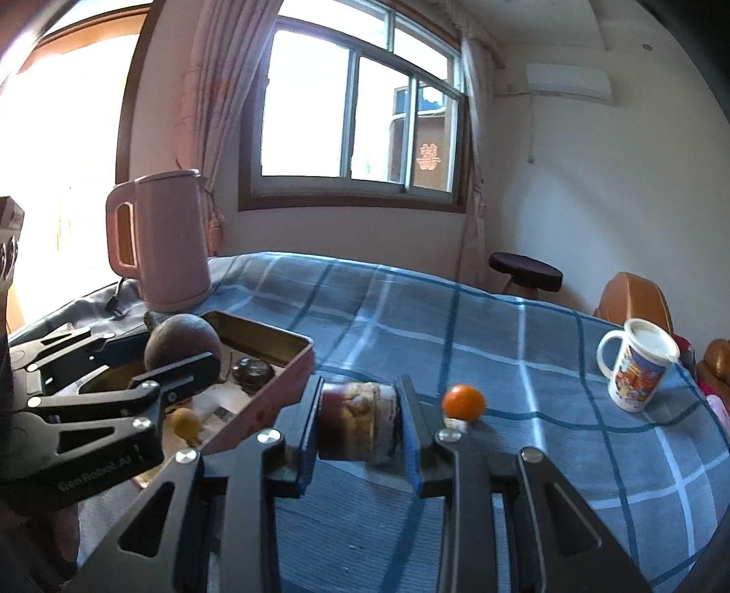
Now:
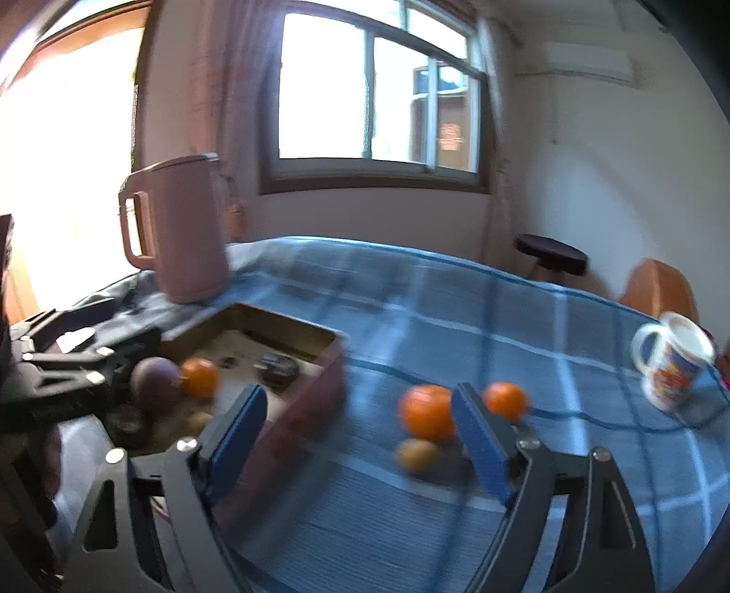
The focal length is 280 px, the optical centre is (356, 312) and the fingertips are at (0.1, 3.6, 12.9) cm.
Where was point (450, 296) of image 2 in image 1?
[414, 308]
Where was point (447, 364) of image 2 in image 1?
[409, 370]
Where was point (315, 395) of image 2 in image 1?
[283, 394]
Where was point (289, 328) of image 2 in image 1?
[263, 335]
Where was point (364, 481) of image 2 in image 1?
[330, 471]
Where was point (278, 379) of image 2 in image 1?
[251, 379]
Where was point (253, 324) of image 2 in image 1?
[230, 332]
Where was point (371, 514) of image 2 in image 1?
[335, 500]
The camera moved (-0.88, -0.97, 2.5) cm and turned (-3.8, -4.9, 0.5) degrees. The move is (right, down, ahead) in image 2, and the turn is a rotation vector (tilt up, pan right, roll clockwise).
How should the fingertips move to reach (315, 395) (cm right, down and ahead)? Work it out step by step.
In image 1: (283, 394)
Lens distortion: too large to triangulate
Depth ~ 20.3 cm
Right of the camera ~ -3.1 cm
Down from the camera ~ 6.3 cm
Offset = (right, down, depth) - fingertips = (-3.1, 6.3, 20.3) - (0.1, 3.6, 12.9) = (-3.2, 2.7, 7.4) cm
Between the fingers? no
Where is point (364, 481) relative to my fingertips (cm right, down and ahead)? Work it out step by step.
In image 1: (330, 471)
Lens distortion: too large to triangulate
Depth ~ 16.4 cm
Right of the camera ~ 0.6 cm
Down from the camera ~ 11.5 cm
Offset = (right, down, depth) - fingertips = (0.6, 11.5, 16.4) - (0.1, 3.6, 12.9) = (0.5, 7.9, 3.5) cm
Between the fingers? no
